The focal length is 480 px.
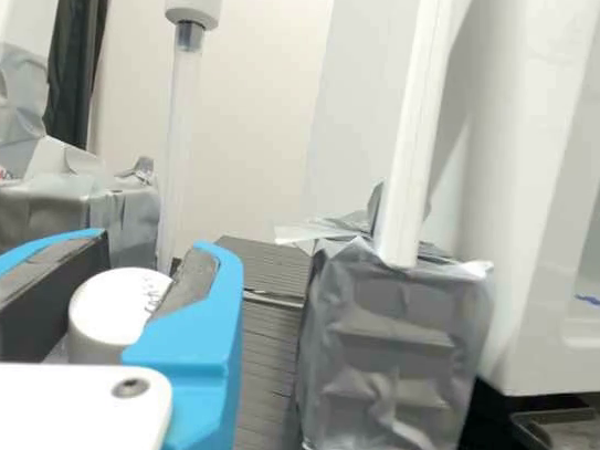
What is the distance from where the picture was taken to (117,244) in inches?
13.00

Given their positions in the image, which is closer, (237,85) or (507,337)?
(507,337)

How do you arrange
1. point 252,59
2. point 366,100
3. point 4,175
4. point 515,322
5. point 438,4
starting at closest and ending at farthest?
point 438,4, point 515,322, point 4,175, point 366,100, point 252,59

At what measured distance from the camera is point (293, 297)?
0.52 metres

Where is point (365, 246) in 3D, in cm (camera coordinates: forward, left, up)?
(25.6, -3.4, -1.1)

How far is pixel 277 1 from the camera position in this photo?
1.05 m

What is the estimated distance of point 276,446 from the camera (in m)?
0.28

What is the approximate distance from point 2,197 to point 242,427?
205mm

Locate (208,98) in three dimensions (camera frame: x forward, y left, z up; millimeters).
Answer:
(1098, 212, 291)

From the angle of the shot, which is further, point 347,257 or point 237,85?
point 237,85

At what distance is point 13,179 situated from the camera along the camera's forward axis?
31.5 centimetres

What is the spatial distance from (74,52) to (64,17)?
76mm

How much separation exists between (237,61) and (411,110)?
89.9 centimetres

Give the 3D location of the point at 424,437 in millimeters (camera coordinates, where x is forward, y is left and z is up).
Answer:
(277, -70, -119)

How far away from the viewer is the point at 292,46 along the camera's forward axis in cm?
105.3

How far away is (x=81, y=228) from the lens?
29.3cm

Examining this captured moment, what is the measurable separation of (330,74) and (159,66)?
73.7cm

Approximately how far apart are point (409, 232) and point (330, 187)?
23.2cm

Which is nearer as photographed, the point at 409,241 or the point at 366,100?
the point at 409,241

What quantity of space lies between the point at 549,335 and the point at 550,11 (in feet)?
0.60

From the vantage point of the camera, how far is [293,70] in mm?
1059

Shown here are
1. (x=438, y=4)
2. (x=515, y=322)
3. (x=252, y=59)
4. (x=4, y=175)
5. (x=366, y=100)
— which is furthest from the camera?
(x=252, y=59)

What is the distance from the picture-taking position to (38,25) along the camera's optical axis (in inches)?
12.61
